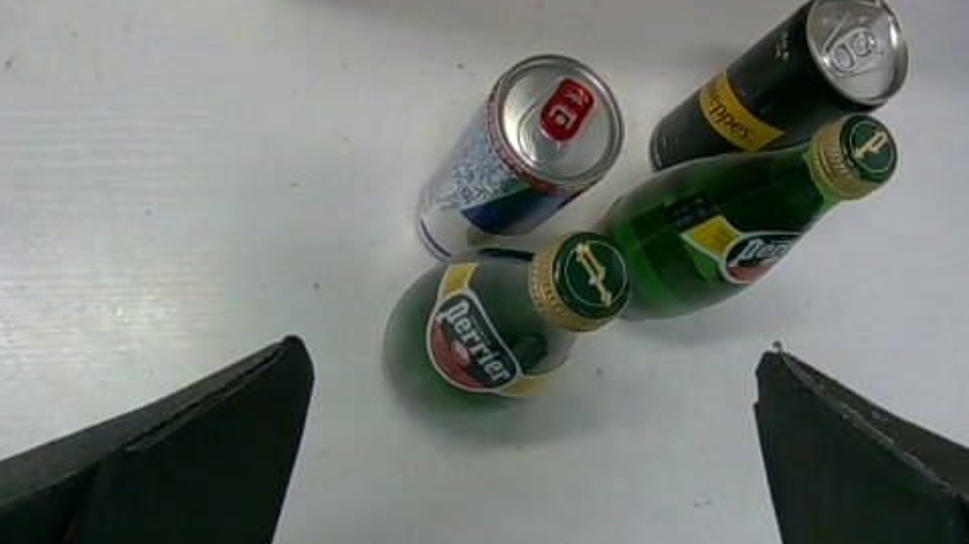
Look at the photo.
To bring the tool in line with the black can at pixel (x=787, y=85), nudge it right.
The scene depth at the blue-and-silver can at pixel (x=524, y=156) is 283 mm.
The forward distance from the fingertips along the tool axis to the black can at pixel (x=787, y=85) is 199 mm.
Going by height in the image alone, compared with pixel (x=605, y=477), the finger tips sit higher.
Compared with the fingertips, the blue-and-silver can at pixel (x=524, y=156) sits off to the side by 9 mm to the left.
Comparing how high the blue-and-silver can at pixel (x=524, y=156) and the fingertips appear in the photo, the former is higher.
